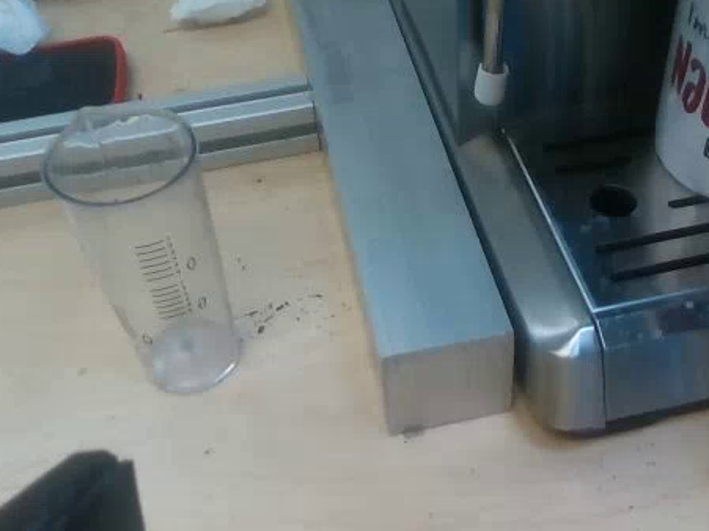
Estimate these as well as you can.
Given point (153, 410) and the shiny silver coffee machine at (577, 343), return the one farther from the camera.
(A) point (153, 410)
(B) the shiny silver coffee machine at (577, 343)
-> A
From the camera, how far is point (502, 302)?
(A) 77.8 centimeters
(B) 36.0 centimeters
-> B
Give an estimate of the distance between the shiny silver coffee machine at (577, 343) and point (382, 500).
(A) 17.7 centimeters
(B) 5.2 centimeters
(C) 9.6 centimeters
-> C
